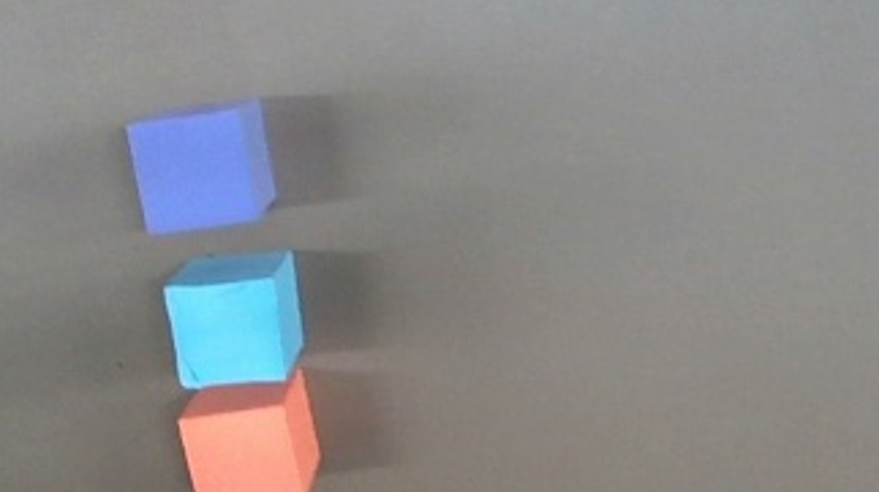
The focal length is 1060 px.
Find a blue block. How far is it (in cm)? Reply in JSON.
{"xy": [202, 161], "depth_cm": 55.2}
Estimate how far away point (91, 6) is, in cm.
59.6
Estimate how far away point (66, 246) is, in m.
0.635
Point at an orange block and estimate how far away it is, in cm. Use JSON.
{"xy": [251, 444], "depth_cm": 59.7}
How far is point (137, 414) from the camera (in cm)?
66.2
